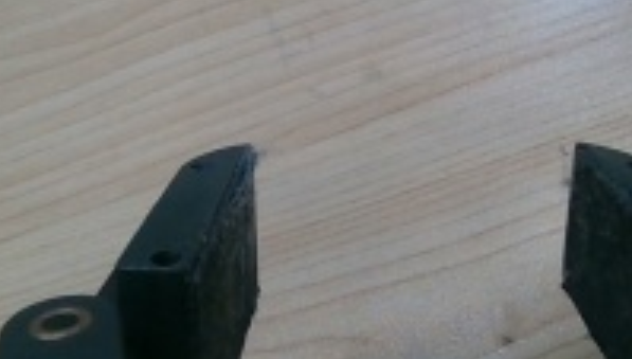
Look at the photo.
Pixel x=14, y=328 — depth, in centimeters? approx. 6.9 centimeters
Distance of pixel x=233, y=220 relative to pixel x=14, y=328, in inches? approx. 1.2 inches
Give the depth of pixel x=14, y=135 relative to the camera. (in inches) approx. 7.6 inches
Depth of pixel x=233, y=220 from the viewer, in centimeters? approx. 9.1 centimeters
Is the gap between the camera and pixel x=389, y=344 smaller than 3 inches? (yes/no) no
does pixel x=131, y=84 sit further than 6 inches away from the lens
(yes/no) yes
